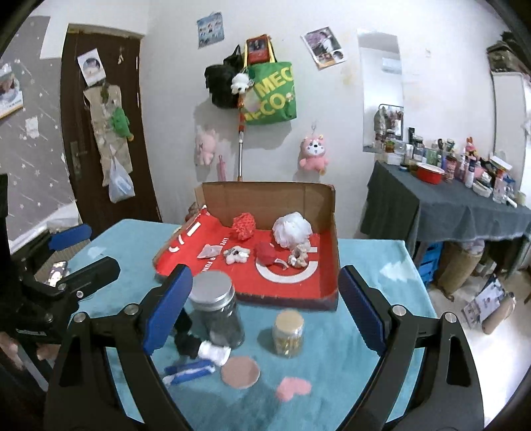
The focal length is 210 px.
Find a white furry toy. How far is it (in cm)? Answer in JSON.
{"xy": [236, 255], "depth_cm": 44.2}
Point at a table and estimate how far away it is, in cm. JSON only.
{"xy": [375, 262], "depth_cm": 41.0}
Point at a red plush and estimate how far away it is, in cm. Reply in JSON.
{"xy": [267, 254], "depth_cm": 42.4}
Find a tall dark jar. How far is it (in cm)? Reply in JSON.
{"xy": [216, 308], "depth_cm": 20.7}
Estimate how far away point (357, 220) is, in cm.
140.5
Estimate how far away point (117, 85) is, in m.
1.072
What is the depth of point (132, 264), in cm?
44.1
